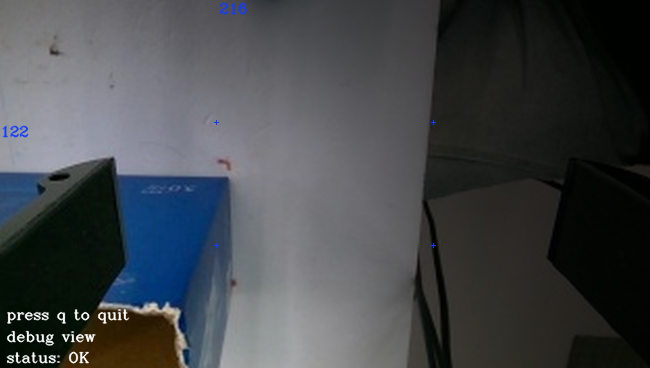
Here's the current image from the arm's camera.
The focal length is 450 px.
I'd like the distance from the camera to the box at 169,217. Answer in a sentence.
The box at 169,217 has a depth from the camera of 25.0 cm.
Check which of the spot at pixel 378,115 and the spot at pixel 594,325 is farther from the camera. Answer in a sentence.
Comparing the spot at pixel 594,325 and the spot at pixel 378,115, the more distant object is the spot at pixel 594,325.
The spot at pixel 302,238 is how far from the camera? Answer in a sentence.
The camera sees the spot at pixel 302,238 at a depth of 34.7 cm.
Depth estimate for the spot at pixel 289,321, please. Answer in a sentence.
The z-distance from the camera to the spot at pixel 289,321 is 36.8 cm.
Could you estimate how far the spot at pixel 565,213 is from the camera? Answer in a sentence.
The spot at pixel 565,213 has a depth from the camera of 10.1 cm.
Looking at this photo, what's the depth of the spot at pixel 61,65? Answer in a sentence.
From the viewpoint of this photo, the spot at pixel 61,65 is 29.1 cm away.
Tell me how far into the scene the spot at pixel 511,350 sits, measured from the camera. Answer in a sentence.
The spot at pixel 511,350 appears at a camera distance of 123.2 cm.
